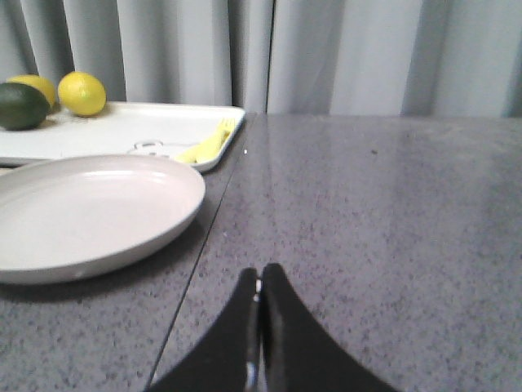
fingertips → the plate near (x=84, y=216): 0.278 m
